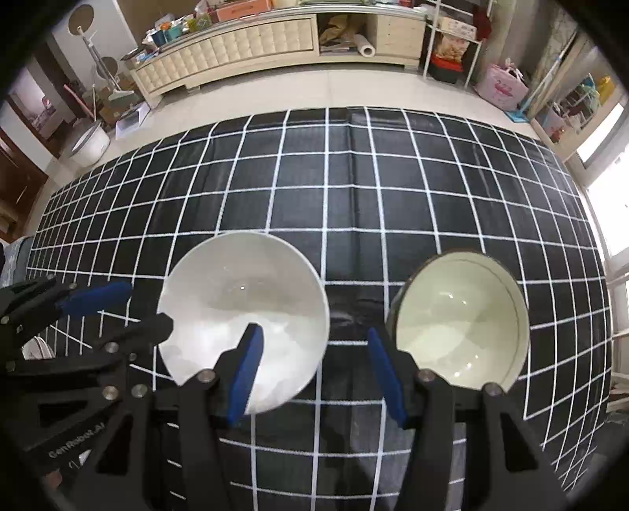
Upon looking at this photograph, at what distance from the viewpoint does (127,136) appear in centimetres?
102.6

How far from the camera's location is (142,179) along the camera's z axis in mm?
256

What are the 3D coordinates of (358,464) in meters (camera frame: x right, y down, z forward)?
(0.035, 0.156, 0.140)

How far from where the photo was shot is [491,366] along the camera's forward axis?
12.5 cm

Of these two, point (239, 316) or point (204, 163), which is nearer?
point (239, 316)

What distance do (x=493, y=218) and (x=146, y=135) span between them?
5.140 ft

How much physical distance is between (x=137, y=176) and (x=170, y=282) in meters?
0.244

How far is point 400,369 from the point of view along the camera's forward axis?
0.271ft

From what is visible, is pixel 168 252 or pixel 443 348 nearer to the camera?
pixel 443 348

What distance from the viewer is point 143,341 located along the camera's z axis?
98 mm

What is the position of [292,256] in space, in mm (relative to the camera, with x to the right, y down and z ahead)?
(-13, -6, 142)

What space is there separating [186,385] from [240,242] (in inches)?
3.87

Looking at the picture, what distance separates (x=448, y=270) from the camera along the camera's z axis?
0.464 ft

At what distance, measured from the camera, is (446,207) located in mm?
205

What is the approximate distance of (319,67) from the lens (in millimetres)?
1026

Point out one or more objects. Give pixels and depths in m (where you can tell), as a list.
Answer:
- long cream cabinet [244,43]
- table [354,189]: 0.218 m
- tiled floor [354,90]: 0.920 m
- patterned bowl [460,318]: 0.162 m
- pink bag [501,89]

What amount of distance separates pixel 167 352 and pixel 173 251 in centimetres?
12.2

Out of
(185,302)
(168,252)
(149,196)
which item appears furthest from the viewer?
(149,196)
